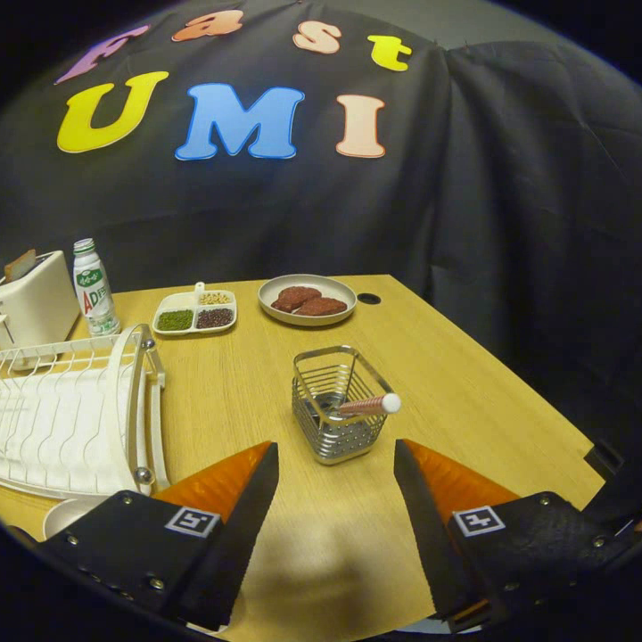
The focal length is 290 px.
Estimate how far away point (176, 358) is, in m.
0.405
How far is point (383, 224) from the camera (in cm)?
90.1
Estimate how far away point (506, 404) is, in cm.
37.1
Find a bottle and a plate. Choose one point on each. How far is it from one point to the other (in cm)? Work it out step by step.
Bottle: at (94, 297), depth: about 33.7 cm
Plate: at (332, 288), depth: about 66.3 cm
Offset across the image: about 37.3 cm
Depth offset = 66.3 - 33.7 = 32.6 cm
Total distance = sqrt(offset across the image^2 + depth offset^2) = sqrt(37.3^2 + 32.6^2) = 49.5 cm
